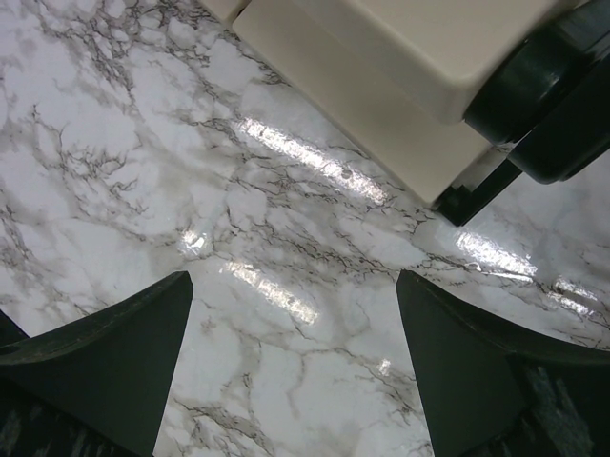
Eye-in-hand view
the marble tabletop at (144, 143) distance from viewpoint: 37.5 centimeters.
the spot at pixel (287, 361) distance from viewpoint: 32.5 centimeters.
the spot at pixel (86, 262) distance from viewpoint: 39.1 centimeters.
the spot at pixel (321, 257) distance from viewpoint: 31.9 centimeters.
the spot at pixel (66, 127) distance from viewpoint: 40.6 centimeters.
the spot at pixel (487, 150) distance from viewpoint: 26.6 centimeters.
